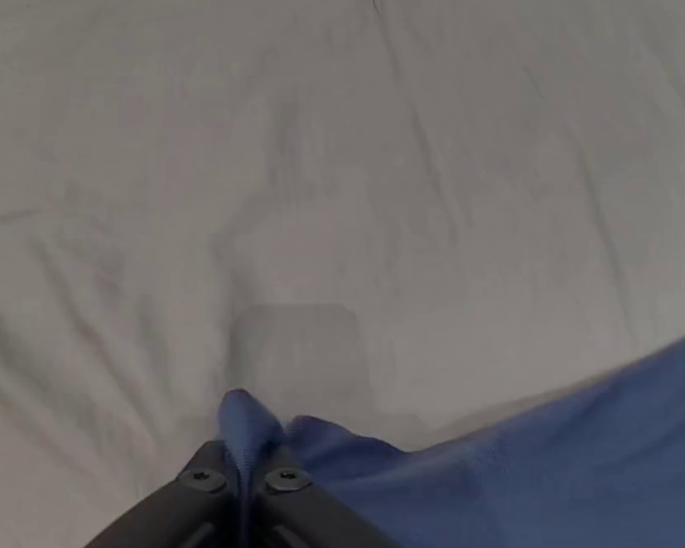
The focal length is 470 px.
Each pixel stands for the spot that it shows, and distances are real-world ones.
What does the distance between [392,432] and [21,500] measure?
0.145 metres

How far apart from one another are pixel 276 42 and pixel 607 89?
0.626 ft

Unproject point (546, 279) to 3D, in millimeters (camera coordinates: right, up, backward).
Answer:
(81, -3, -179)

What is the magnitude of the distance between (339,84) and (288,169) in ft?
0.200

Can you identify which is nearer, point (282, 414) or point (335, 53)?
point (282, 414)

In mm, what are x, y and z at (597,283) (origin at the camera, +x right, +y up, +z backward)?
(104, -5, -177)

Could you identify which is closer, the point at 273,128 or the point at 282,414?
the point at 282,414

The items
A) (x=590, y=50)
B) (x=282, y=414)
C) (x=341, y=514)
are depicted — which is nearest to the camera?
(x=341, y=514)

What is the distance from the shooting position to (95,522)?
5.54 inches

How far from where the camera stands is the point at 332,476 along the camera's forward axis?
0.146 metres

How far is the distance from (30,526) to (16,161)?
200 millimetres

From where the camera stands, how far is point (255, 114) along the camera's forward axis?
8.84 inches

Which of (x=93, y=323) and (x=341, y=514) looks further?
(x=93, y=323)

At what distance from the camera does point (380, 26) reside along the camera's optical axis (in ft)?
0.828

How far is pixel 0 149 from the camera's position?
0.751ft

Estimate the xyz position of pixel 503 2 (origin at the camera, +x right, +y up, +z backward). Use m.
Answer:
(0.110, 0.169, -0.261)

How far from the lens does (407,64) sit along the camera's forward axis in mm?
236

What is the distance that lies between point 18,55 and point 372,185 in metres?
0.298

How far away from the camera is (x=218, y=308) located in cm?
17.8

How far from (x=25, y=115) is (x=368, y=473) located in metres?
0.283

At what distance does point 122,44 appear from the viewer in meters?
0.265

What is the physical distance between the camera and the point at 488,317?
173 mm

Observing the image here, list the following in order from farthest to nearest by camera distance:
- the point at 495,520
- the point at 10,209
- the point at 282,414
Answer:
the point at 10,209, the point at 282,414, the point at 495,520
